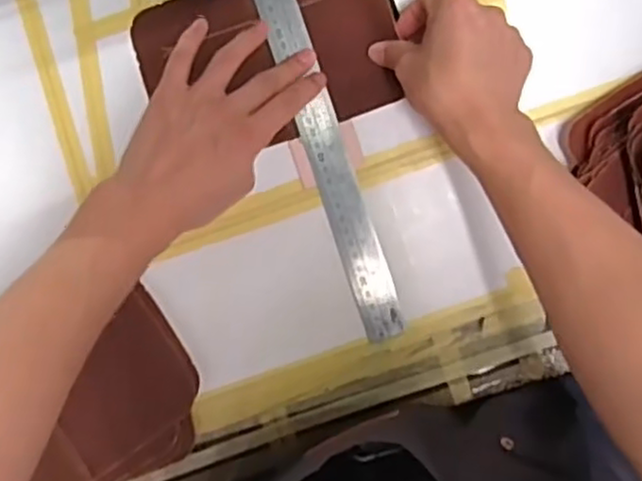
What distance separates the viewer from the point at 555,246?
0.388 m

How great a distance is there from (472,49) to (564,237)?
131 millimetres

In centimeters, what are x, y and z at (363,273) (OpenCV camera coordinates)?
(3.3, 2.1, 54.4)

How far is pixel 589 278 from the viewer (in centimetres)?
37.5

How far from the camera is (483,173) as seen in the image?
420 mm

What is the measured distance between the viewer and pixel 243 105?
47.4 centimetres

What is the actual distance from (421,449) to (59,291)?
0.244 meters

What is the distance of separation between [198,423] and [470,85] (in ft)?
1.068

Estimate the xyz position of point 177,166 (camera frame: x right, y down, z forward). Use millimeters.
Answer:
(-92, -50, 452)

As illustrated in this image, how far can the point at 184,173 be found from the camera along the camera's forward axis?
1.483 ft

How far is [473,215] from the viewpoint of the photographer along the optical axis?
0.537m

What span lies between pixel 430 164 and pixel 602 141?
125 mm

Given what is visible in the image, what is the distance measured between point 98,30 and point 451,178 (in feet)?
0.961

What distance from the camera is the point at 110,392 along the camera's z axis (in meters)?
0.542

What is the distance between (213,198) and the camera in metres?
0.470

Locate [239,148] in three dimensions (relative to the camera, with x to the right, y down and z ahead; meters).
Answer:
(-0.055, -0.065, 0.472)

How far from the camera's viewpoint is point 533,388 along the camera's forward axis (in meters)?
0.562
